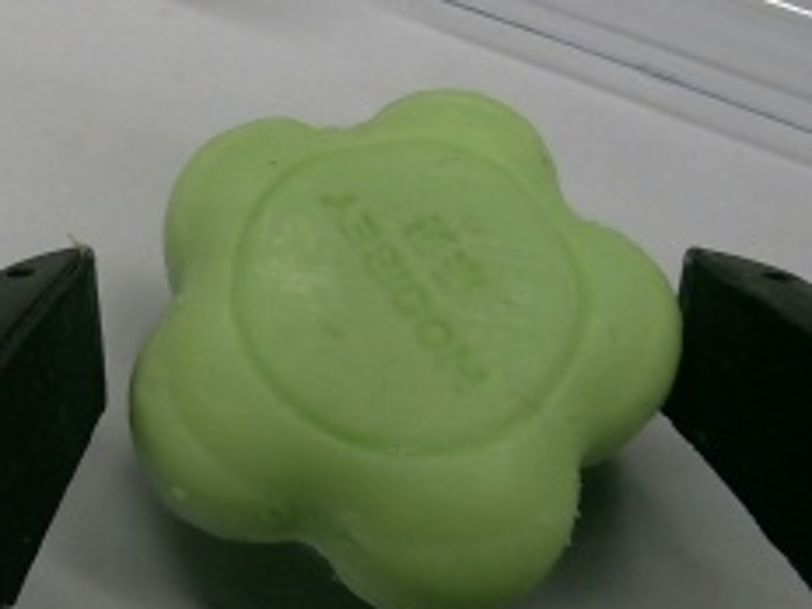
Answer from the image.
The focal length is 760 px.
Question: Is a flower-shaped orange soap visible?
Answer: No.

Question: At which pixel can you see the green soap, and how far away, in millimetres?
Answer: (411, 369), 79 millimeters

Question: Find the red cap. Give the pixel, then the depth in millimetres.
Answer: No red cap in view, so I can't say.

